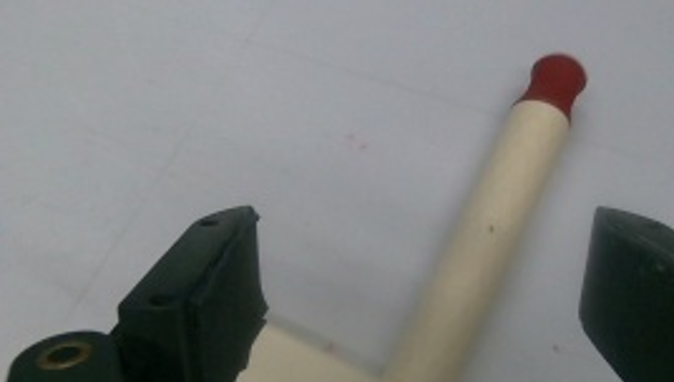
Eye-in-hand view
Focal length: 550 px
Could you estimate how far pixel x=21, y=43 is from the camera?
24.8 cm.
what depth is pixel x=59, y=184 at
21.1 cm.
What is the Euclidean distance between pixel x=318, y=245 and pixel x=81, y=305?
8.1 cm.
